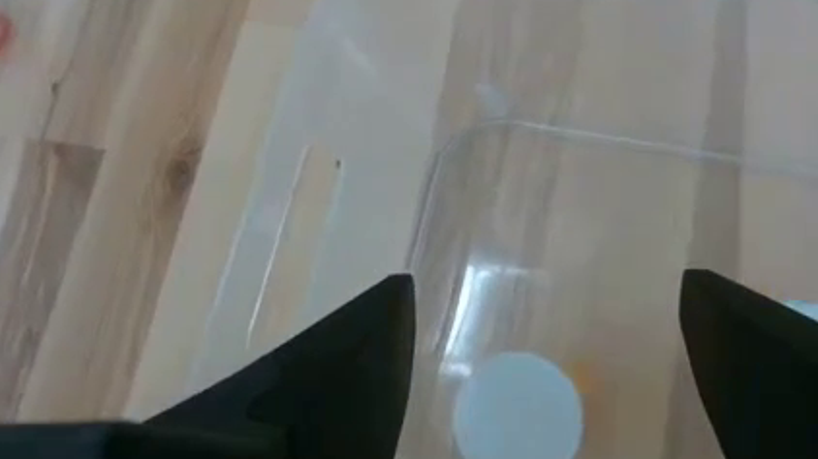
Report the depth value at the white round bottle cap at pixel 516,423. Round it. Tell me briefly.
It's 5 inches away.

